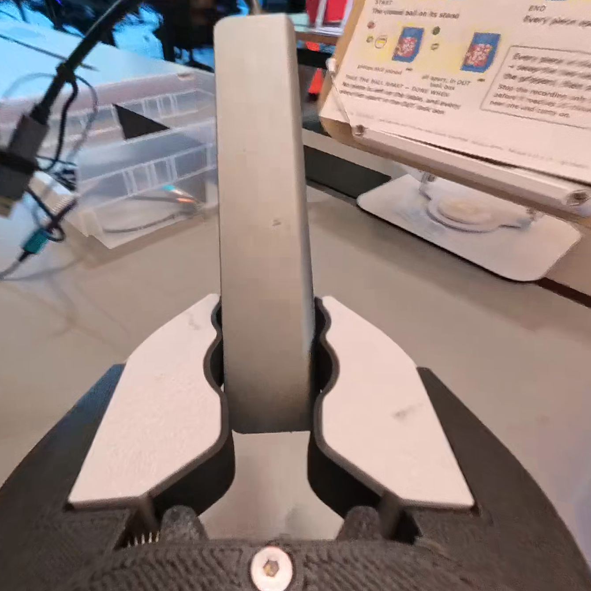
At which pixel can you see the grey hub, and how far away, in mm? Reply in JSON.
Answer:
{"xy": [260, 220], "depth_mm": 110}

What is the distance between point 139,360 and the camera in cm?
9.0

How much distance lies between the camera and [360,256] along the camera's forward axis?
1.285 ft

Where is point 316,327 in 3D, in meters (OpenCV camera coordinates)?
(0.007, 0.012, 0.123)

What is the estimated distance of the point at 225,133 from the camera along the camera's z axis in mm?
116

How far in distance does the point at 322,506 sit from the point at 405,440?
0.155m

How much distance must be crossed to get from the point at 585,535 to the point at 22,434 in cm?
34.0

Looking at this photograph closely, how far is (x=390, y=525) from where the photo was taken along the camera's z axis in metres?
0.063

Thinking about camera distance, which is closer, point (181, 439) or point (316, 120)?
point (181, 439)

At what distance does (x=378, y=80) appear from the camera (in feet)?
1.188

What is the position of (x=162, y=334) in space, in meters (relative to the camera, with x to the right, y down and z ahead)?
(-0.040, 0.012, 0.102)

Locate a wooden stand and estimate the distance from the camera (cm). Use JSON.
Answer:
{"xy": [349, 23], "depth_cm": 38.1}

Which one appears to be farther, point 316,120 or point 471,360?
point 316,120

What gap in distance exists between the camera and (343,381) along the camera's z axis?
8.8 cm

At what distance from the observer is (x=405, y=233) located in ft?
1.430

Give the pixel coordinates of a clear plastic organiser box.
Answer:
(150,155)

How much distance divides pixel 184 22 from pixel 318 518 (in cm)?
383.1

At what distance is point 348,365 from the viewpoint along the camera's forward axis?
93mm

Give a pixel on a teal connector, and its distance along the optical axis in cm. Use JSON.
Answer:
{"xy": [35, 242], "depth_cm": 30.8}

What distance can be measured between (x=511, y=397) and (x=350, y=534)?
26.2cm

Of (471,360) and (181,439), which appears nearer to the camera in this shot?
(181,439)
